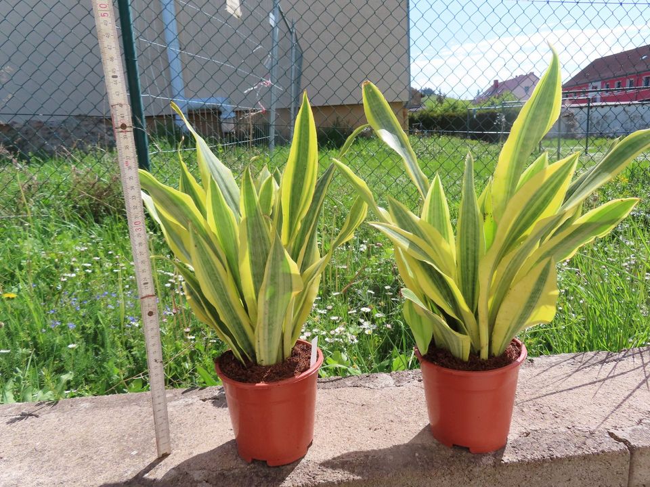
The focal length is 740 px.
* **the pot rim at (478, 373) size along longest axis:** 5 inches
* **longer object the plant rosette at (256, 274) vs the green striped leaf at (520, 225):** the plant rosette
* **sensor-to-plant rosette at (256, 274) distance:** 32 inches
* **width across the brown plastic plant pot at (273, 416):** 6 inches
